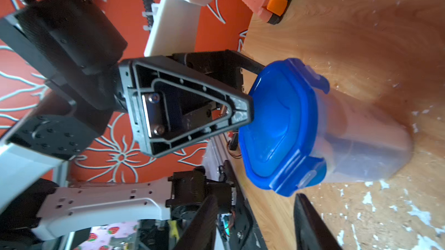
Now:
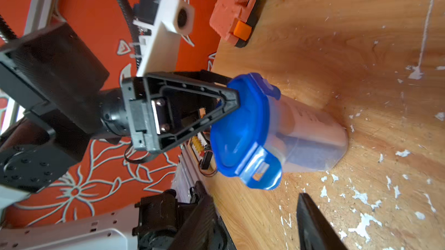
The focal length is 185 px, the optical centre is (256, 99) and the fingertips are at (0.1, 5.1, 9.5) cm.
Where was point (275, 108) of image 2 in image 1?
[322, 104]
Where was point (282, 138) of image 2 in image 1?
[333, 142]
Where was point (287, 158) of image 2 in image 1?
[337, 167]
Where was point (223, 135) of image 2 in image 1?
[254, 135]
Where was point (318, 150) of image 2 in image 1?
[376, 157]
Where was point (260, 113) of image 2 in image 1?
[304, 111]
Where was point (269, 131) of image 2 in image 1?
[316, 135]
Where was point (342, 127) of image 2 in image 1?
[401, 126]
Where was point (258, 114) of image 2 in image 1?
[301, 112]
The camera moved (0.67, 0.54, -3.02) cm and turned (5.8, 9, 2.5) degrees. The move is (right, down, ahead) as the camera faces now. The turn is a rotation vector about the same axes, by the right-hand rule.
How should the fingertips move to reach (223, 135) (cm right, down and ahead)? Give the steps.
In image 1: (254, 135)
Lens distortion: small, but non-square pixels can throw off triangulation
Depth ≈ 16.4 cm
Right of the camera ≈ -3.0 cm
Down from the camera ≈ 2.9 cm
From the fingertips = (right, down, depth) − fingertips = (-3.0, 2.9, 16.4) − (0.1, 5.1, 9.5) = (-3.1, -2.2, 6.9) cm
If I closed now, would that point be between the fingertips? no
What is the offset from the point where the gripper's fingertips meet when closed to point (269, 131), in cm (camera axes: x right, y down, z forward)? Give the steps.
In image 1: (316, 135)
Lens distortion: small
With the camera's turn undone = (316, 135) rotated by (-5.8, -9, -2.5) degrees = (288, 151)
Parallax in y = 151 − 131 = 20 px
Pixels from centre = 151 − 99 = 52 px
Depth = (focal length × move down − pixels from centre × move ahead) / parallax = (185 × 0.54 − 52 × (-3.02)) / 20 = (99.9 − (-157.04)) / 20 = 256.94 / 20 = 12.8 cm
Right of the camera ≈ 0.8 cm
Down from the camera ≈ 2.1 cm
From the fingertips = (right, down, depth) − fingertips = (0.8, 2.1, 12.8) − (0.1, 5.1, 9.5) = (0.7, -3.0, 3.3) cm
If I closed now, would that point be between the fingertips? no
